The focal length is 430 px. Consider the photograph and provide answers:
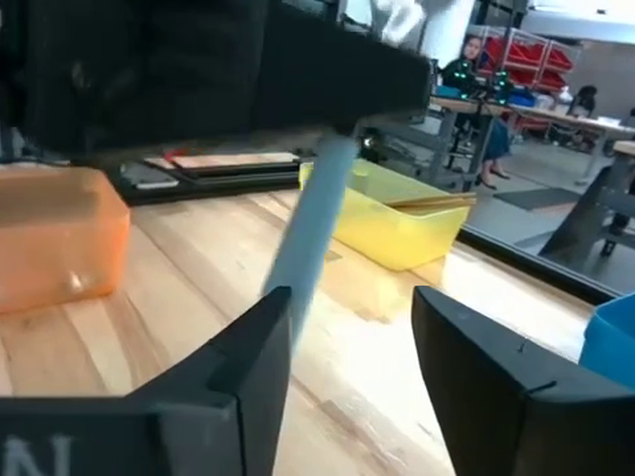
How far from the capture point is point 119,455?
0.036 m

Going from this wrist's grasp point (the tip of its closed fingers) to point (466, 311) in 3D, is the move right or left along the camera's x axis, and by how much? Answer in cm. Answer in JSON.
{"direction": "right", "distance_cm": 2.1}

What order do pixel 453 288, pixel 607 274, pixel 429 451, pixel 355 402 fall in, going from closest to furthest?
pixel 429 451
pixel 355 402
pixel 453 288
pixel 607 274

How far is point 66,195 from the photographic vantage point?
1.314 ft

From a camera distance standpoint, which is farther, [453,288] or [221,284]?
[453,288]

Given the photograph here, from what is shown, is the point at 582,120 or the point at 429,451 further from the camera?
the point at 582,120

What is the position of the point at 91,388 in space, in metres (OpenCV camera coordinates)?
(-0.134, 0.089, 0.255)

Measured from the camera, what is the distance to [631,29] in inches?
185.37

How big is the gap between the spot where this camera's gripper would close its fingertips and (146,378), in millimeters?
210

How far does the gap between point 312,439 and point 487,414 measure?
196 mm

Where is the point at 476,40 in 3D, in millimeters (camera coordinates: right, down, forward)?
(1658, -2058, 4408)

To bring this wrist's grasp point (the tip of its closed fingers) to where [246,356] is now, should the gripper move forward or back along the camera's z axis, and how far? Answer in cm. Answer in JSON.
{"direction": "back", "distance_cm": 4.0}

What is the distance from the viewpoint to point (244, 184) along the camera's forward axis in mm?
599

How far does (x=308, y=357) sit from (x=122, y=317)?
0.141 m

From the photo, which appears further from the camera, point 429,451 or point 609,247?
point 609,247

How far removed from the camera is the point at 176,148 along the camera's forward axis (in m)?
0.099

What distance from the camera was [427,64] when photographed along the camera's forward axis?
0.090 m

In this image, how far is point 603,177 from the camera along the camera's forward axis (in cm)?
257.5

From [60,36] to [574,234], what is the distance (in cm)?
319.4

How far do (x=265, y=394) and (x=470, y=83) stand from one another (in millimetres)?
3760

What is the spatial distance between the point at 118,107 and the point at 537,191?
185.95 inches

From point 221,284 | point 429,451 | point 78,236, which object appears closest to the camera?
point 429,451

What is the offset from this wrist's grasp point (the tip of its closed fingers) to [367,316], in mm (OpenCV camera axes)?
(31, 50, 263)

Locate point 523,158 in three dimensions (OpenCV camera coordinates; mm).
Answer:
(2569, -1000, 5312)

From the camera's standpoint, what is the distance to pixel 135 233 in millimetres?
446

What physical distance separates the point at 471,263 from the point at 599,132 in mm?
5423

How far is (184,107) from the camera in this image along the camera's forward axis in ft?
0.315
